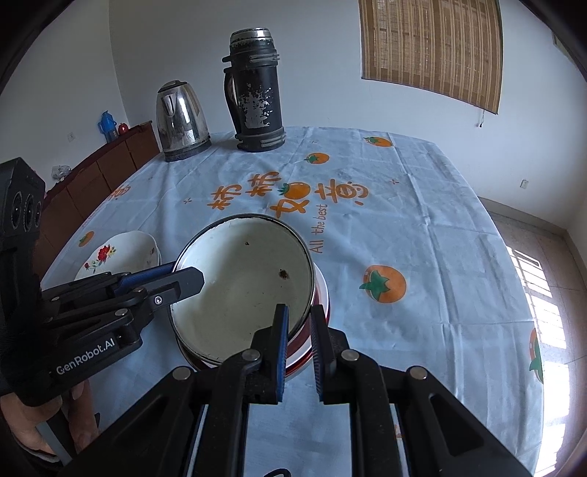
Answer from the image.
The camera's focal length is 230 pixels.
Please tell me the depth of the flowered white plate located at (120,253) as seen from the camera. No need to be exact. Spell it out. -> Twenty-seven centimetres
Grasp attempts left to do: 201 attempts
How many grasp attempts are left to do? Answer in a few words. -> 201 attempts
Looking at this photo, what's the depth of the table located at (421,220)? No need to be exact. Spell it out. -> Thirty-one centimetres
Report the depth difference of the steel kettle located at (181,121) with respect to the tall black thermos located at (256,91). No need to be exact. Spell it out. -> Nine centimetres
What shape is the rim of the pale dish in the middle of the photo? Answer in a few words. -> Round
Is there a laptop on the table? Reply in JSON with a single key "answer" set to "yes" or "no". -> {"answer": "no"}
Tell me the distance between the camera and the white enamel bowl located at (237,264). No need to be exact. Spell it out. -> Eighteen centimetres
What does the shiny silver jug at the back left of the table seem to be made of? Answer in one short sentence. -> It seems to be made of polished metal.
